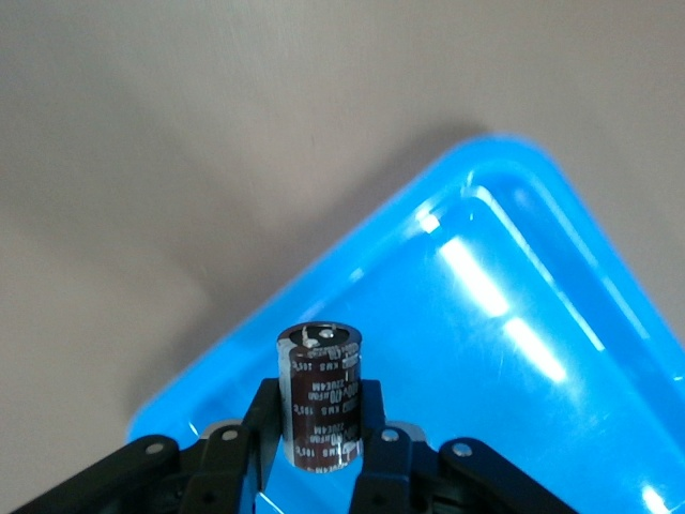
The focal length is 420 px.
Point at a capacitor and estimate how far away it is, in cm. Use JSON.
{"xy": [319, 394], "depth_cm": 13.0}
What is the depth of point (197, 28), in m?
0.196
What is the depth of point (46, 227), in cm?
21.5
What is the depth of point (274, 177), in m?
0.213
